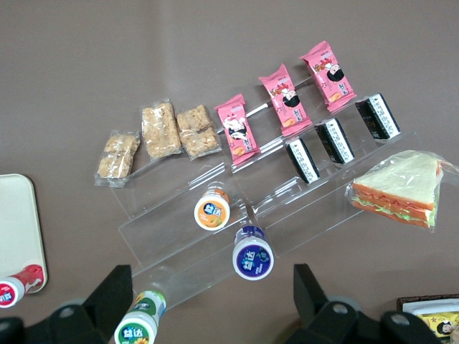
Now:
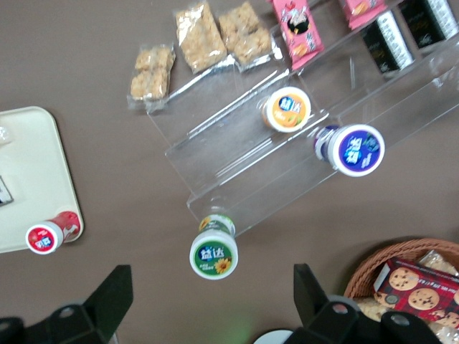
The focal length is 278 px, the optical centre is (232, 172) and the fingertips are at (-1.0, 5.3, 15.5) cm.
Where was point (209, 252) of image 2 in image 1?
[130, 332]
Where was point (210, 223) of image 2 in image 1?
[141, 301]
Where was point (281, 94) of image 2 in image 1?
[206, 201]
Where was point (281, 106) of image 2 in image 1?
[205, 210]
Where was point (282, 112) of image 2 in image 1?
[205, 215]
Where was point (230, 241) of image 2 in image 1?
[150, 323]
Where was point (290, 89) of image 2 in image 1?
[213, 197]
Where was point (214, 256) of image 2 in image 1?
[134, 335]
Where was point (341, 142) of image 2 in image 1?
[239, 253]
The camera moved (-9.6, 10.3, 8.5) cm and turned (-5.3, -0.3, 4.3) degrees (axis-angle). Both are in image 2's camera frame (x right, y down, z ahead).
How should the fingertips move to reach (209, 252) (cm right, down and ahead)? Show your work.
Same point in image 1: (130, 332)
Lens distortion: small
Corrected for the turn = (130, 332) rotated by (5.3, 0.3, -4.3) degrees = (147, 306)
Parallax in x = 147 - 209 = -62 px
Pixels from centre = 147 - 232 = -85 px
Depth = (focal length * move right - pixels from centre * move ahead) / parallax = (278 * (-9.6) - (-85) * 8.5) / (-62) = (-2668.8 - (-722.5)) / (-62) = -1946.3 / (-62) = 31.4 cm
Right of the camera: about -2.7 cm
Down from the camera: about 9.2 cm
From the fingertips = (right, down, depth) - fingertips = (-2.7, 9.2, 31.4) - (-1.0, 5.3, 15.5) = (-1.7, 3.9, 15.9) cm
If I closed now, would that point be between the fingertips? no
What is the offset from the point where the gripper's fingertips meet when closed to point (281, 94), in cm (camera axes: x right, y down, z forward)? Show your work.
Same point in image 1: (206, 201)
Lens distortion: small
Corrected for the turn = (206, 201) rotated by (5.3, 0.3, -4.3) degrees = (209, 177)
Parallax in y = 177 - 94 = 83 px
Pixels from centre = 177 - 172 = 5 px
Depth = (focal length * move down - pixels from centre * move ahead) / parallax = (278 * 10.3 - 5 * 8.5) / 83 = (2863.4 - 42.5) / 83 = 2820.9 / 83 = 34.0 cm
Right of the camera = (x - centre x) * depth / focal length = (281 - 232) * 34.0 / 278 = 6.0 cm
Down from the camera = (y - centre y) * depth / focal length = (94 - 172) * 34.0 / 278 = -9.5 cm
From the fingertips = (right, down, depth) - fingertips = (6.0, -9.5, 34.0) - (-1.0, 5.3, 15.5) = (7.0, -14.8, 18.5) cm
If I closed now, would that point be between the fingertips? no
